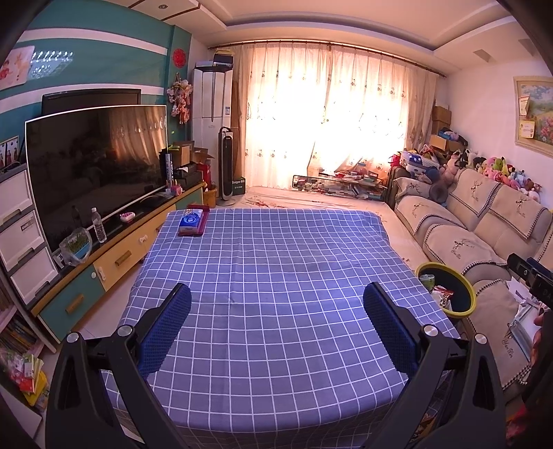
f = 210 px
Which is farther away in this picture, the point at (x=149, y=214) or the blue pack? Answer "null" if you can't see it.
The point at (x=149, y=214).
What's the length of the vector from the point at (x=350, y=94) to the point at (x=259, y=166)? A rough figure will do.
1.7 meters.
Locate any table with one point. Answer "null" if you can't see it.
(x=277, y=263)
